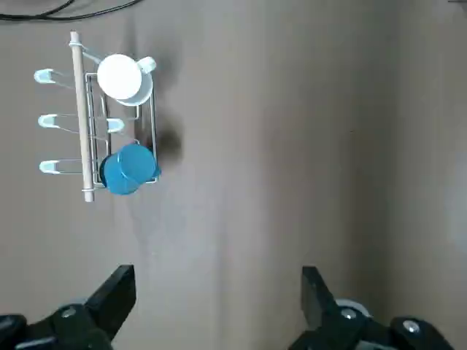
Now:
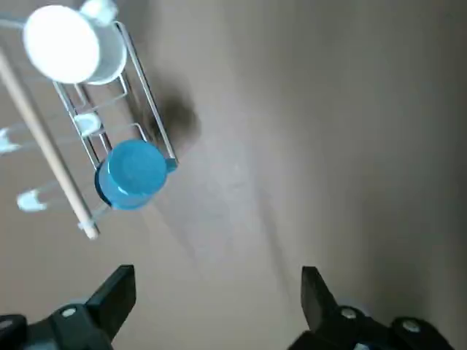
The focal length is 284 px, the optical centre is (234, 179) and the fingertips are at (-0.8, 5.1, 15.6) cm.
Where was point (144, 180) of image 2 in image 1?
[138, 174]
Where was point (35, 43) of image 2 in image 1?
[103, 71]
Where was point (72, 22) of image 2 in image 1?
[131, 67]
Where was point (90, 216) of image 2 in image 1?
[92, 186]
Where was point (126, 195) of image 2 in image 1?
[125, 178]
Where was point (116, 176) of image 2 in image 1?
[122, 164]
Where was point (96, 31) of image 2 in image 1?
[142, 75]
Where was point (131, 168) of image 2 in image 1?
[133, 162]
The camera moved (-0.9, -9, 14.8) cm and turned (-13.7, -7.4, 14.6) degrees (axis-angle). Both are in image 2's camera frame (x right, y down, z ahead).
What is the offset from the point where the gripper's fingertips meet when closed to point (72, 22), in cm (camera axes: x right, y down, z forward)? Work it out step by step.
Same point in image 1: (131, 67)
Lens distortion: small
Corrected for the turn = (131, 67) rotated by (13.7, 7.4, -14.6) degrees = (126, 16)
Parallax in x = 126 − 72 = 54 px
Pixels from centre = 126 − 234 = -108 px
Depth = (focal length × move right − pixels from centre × move ahead) / parallax = (284 × (-0.9) − (-108) × 14.8) / 54 = (-255.6 − (-1598.4)) / 54 = 1342.8 / 54 = 24.9 cm
Right of the camera ≈ -14.4 cm
Down from the camera ≈ -13.9 cm
From the fingertips = (right, down, depth) − fingertips = (-14.4, -13.9, 24.9) − (-0.8, 5.1, 15.6) = (-13.6, -19.0, 9.3) cm
Between the fingers? no
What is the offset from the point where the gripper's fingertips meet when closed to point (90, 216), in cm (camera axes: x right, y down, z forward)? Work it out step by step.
Same point in image 1: (92, 186)
Lens distortion: small
Corrected for the turn = (92, 186) rotated by (13.7, 7.4, -14.6) degrees = (132, 149)
Parallax in y = 149 − 216 = -67 px
Pixels from centre = 149 − 179 = -30 px
Depth = (focal length × move down − pixels from centre × move ahead) / parallax = (284 × (-9) − (-30) × 14.8) / (-67) = (-2556 − (-444)) / (-67) = -2112 / (-67) = 31.5 cm
Right of the camera ≈ -16.0 cm
Down from the camera ≈ 4.3 cm
From the fingertips = (right, down, depth) − fingertips = (-16.0, 4.3, 31.5) − (-0.8, 5.1, 15.6) = (-15.2, -0.8, 15.9) cm
Between the fingers? no
